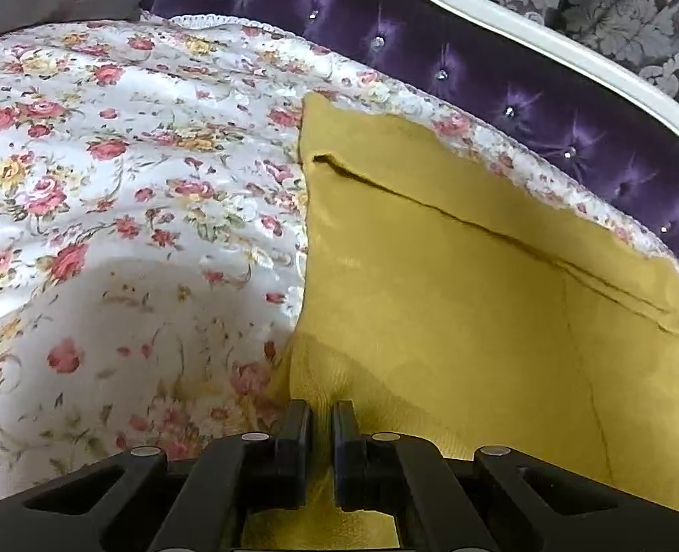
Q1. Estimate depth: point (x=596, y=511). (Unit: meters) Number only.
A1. 0.066

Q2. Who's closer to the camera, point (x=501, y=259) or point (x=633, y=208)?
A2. point (x=501, y=259)

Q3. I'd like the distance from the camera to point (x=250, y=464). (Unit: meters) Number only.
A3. 0.094

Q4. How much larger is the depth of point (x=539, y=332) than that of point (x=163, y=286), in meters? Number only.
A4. 0.111

